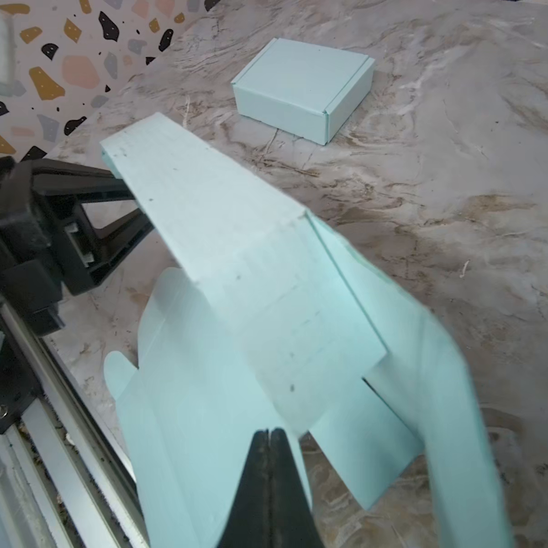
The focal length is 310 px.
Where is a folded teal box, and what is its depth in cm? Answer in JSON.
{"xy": [305, 88], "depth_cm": 37.4}
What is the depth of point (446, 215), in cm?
30.5
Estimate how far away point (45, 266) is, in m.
0.153
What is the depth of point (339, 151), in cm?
37.4
